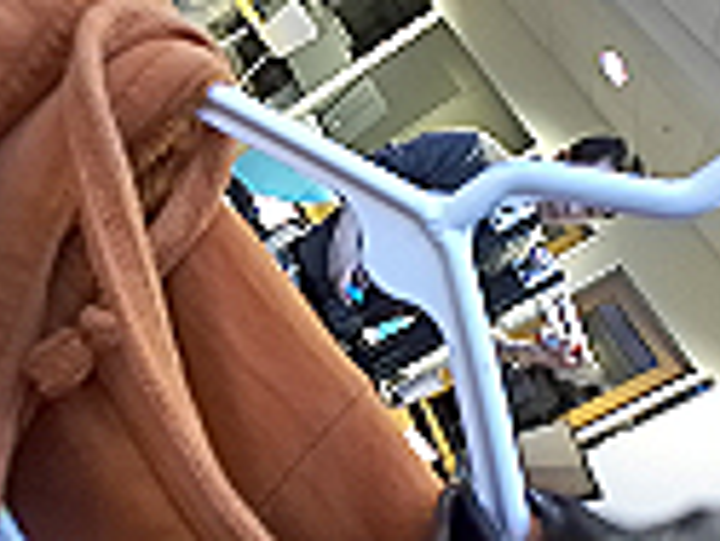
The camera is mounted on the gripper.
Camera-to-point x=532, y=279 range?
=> roughly 1137 millimetres
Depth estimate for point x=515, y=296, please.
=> roughly 1156 millimetres
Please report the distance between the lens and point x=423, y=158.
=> roughly 1177 millimetres
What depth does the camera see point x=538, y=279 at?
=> roughly 1132 millimetres
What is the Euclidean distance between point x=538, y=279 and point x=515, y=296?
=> roughly 65 millimetres
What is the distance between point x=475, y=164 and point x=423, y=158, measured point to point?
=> roughly 118 millimetres
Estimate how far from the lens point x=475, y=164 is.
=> roughly 1156 millimetres
